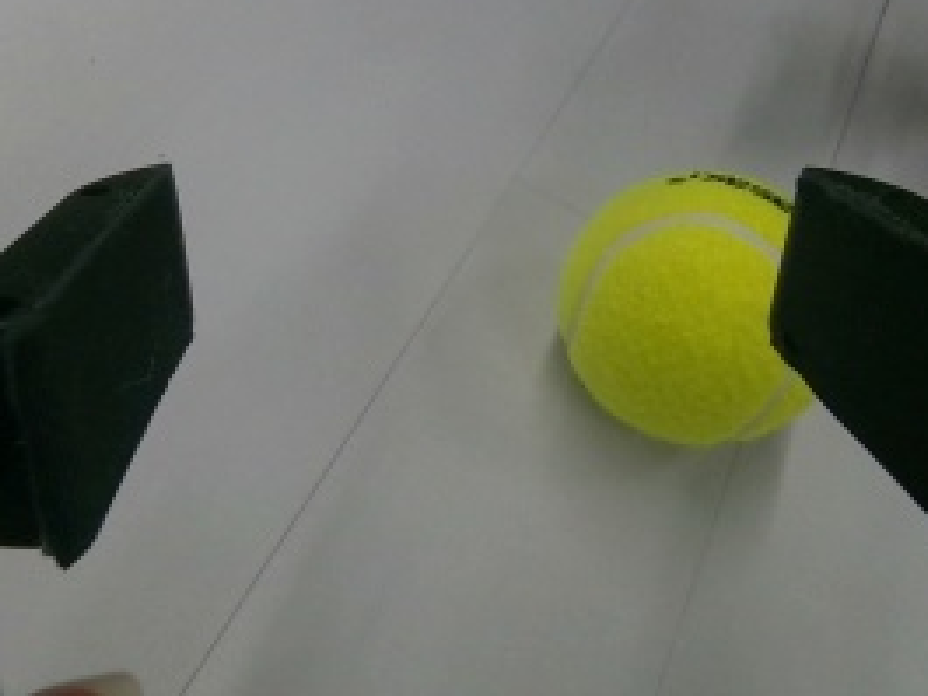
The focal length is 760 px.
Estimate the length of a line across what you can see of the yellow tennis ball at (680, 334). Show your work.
True size ≈ 6.4 cm
Edge pixels: (664, 176), (693, 447)
Size in pixels = √((693 - 664)² + (447 - 176)²) = 273 px
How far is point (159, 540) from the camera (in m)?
0.174
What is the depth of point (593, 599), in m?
0.183
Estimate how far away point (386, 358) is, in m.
0.207
